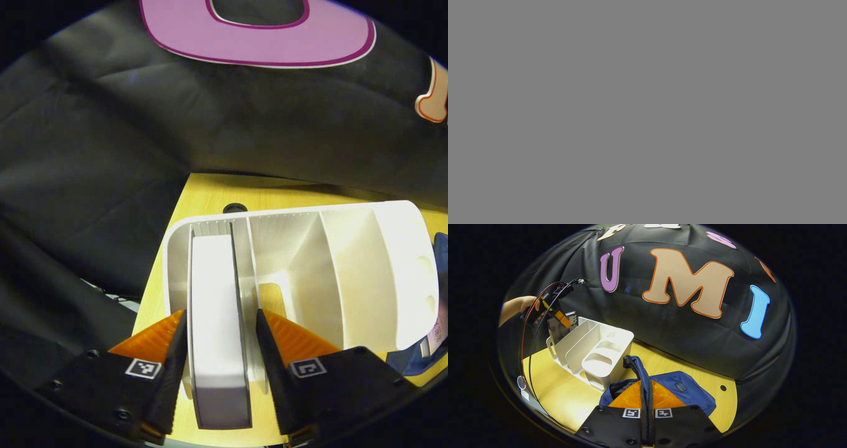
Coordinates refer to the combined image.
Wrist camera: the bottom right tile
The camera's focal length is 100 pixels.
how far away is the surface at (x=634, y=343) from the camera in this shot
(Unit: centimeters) 65.7 centimeters
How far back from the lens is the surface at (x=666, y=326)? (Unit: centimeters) 49.3 centimeters
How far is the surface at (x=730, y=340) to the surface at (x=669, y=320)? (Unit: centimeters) 34.3 centimeters
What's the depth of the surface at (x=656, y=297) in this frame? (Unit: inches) 15.9 inches
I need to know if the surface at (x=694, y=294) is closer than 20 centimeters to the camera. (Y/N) N
